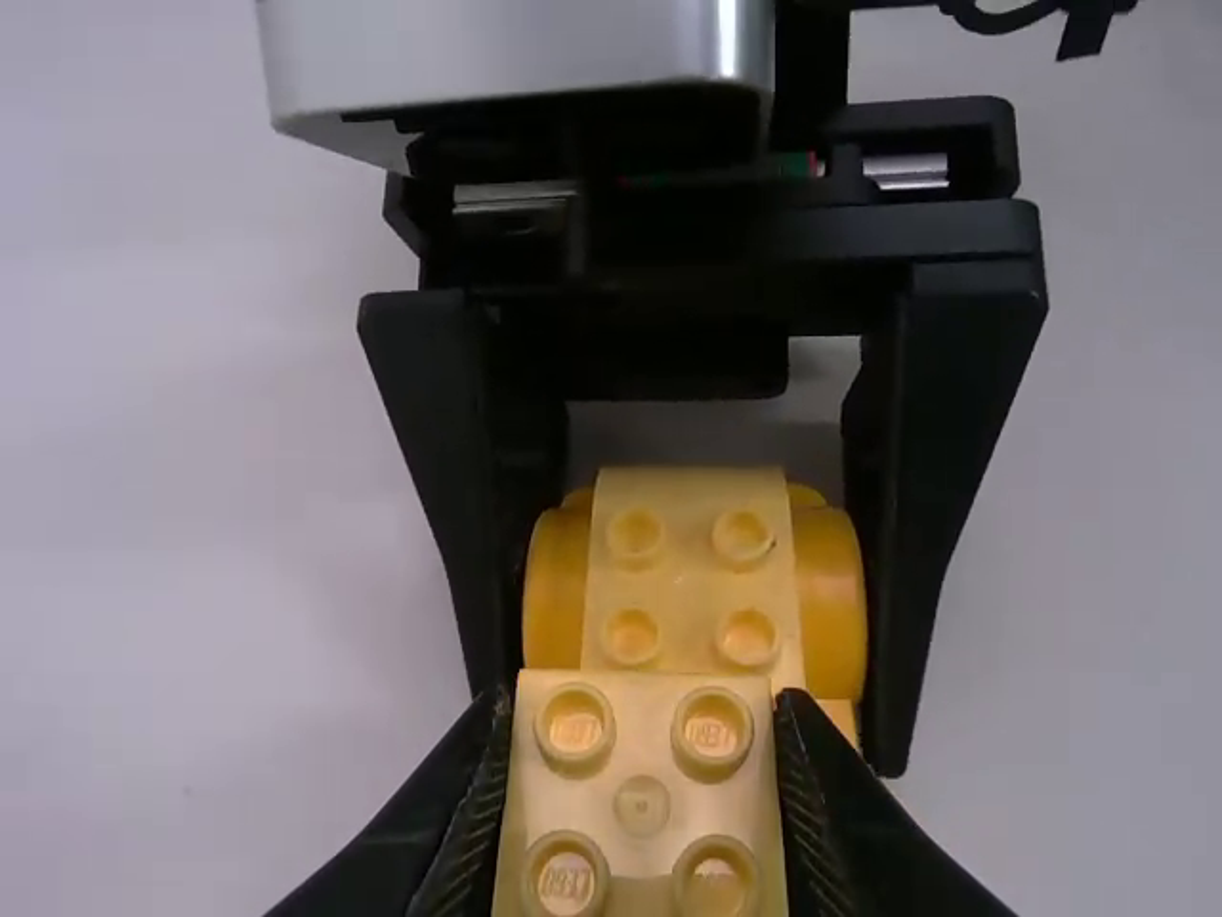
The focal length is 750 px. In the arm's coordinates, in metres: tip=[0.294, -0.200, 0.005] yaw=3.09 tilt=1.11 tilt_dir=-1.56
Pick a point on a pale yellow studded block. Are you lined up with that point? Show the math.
Pale yellow studded block: pixel (644, 805)
Where the gripper would land if it went straight down: (631, 736)
Gap right in the picture ≈ 0.001 m
Gap up in the picture ≈ -0.009 m
Picture right, in the arm's axes = (cos(yaw), sin(yaw)) = (cos(3.09), sin(3.09)) = (-0.999, 0.052)
Picture up, in the arm's axes = (-sin(yaw), cos(yaw)) = (-0.052, -0.999)
Move = gap right × picture right + gap up × picture up = 0.001 × (-0.999, 0.052) + (-0.009) × (-0.052, -0.999) = (-0.001, 0.009) m
Target = tip + move = (0.294, -0.200) + (-0.001, 0.009) = (0.293, -0.191) m
Length of the move = √((-0.001)² + 0.009²) = 0.009 m
Lined up (within 0.02 m)? 0.009 < 0.02, so yes
